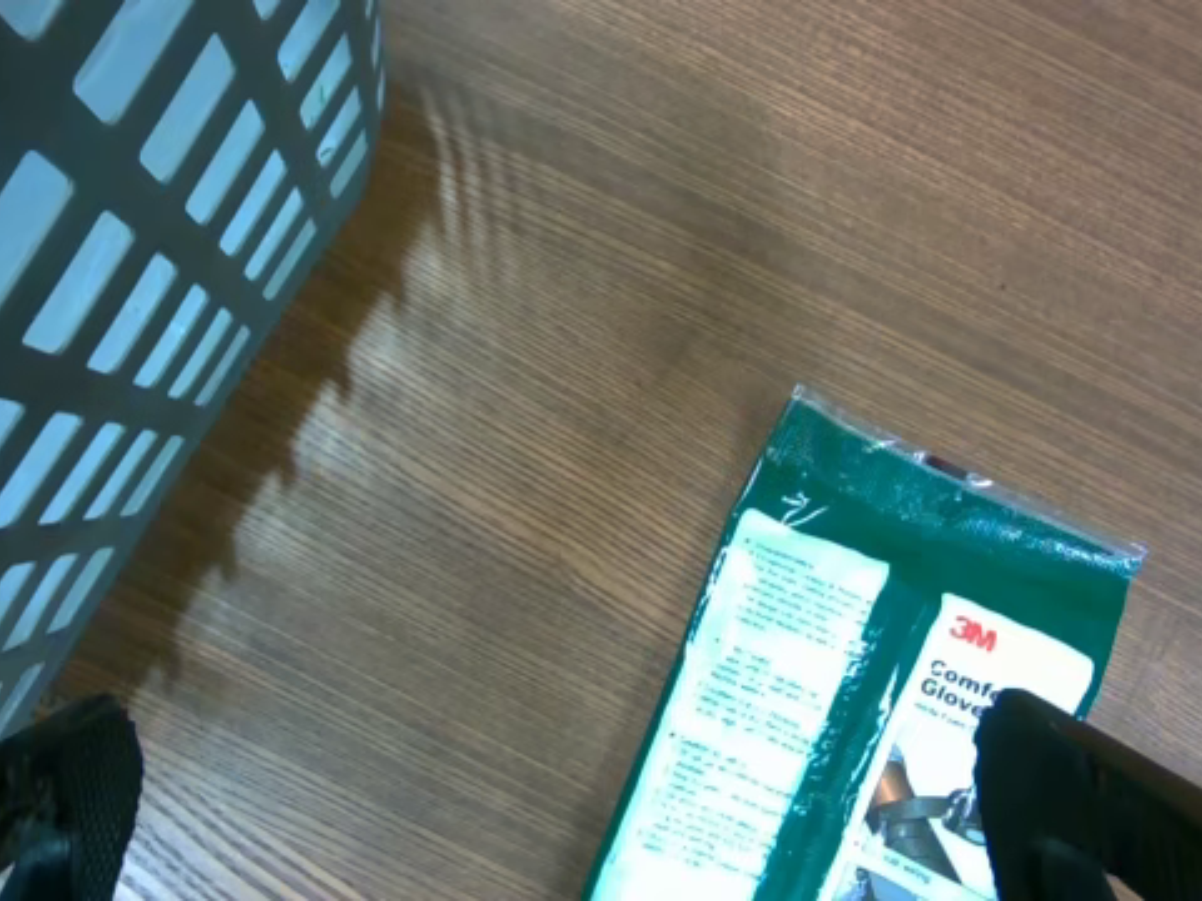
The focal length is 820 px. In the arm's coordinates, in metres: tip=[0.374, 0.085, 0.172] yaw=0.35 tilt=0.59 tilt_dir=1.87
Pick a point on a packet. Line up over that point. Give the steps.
Packet: at (907, 596)
Where the gripper would land: (541, 624)
Gap right in the picture ≈ 0.121 m
Gap up in the picture ≈ 0.011 m
Picture right, in the arm's axes = (cos(yaw), sin(yaw)) = (cos(0.35), sin(0.35)) = (0.939, 0.343)
Picture up, in the arm's axes = (-sin(yaw), cos(yaw)) = (-0.343, 0.939)
Move = gap right * picture right + gap up * picture up = 0.121 * (0.939, 0.343) + 0.011 * (-0.343, 0.939) = (0.110, 0.052) m
Goal = tip + move = (0.374, 0.085) + (0.110, 0.052) = (0.484, 0.137) m
Length of the move = sqrt(0.110^2 + 0.052^2) = 0.122 m
Lined up already (within 0.02 m)? 0.122 >= 0.02, so no
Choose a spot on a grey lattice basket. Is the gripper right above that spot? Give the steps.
Grey lattice basket: at (63, 171)
Where the gripper would land: (541, 624)
Gap right in the picture ≈ -0.075 m
Gap up in the picture ≈ 0.077 m
Picture right, in the arm's axes = (cos(yaw), sin(yaw)) = (cos(0.35), sin(0.35)) = (0.939, 0.343)
Picture up, in the arm's axes = (-sin(yaw), cos(yaw)) = (-0.343, 0.939)
Move = gap right * picture right + gap up * picture up = -0.075 * (0.939, 0.343) + 0.077 * (-0.343, 0.939) = (-0.097, 0.047) m
Goal = tip + move = (0.374, 0.085) + (-0.097, 0.047) = (0.277, 0.132) m
Length of the move = sqrt((-0.097)^2 + 0.047^2) = 0.108 m
Lined up (within 0.02 m)? 0.108 >= 0.02, so no
